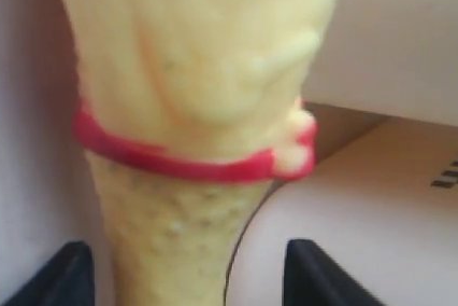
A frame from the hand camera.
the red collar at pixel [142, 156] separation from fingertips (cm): 4.5
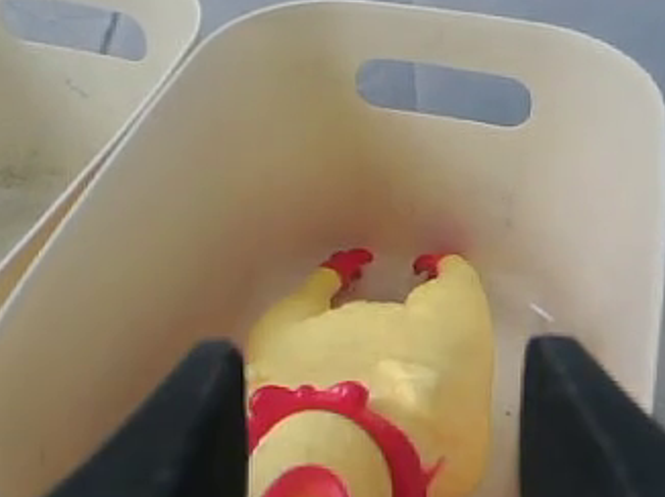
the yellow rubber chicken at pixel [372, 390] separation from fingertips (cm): 16.4
